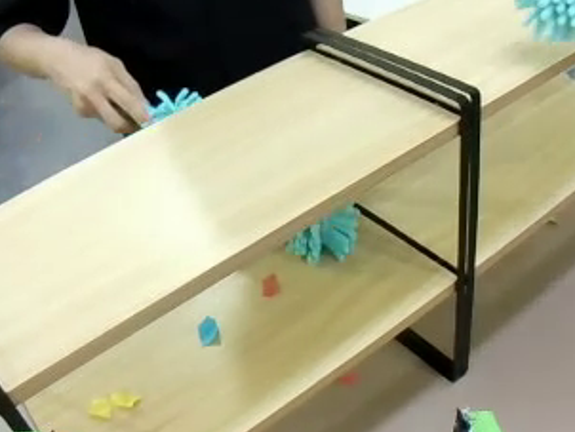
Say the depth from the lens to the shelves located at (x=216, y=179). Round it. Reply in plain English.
In this image, the depth of the shelves located at (x=216, y=179) is roughly 52 centimeters.

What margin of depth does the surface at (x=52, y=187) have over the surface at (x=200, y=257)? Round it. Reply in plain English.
The depth of the surface at (x=52, y=187) minus the depth of the surface at (x=200, y=257) comes out to 9 centimeters.

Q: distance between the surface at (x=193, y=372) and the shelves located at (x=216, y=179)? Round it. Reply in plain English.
Measured point to point, the surface at (x=193, y=372) and the shelves located at (x=216, y=179) are 19 centimeters apart.

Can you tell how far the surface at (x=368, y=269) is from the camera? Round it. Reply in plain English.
Measured from the camera, the surface at (x=368, y=269) is 68 centimeters away.

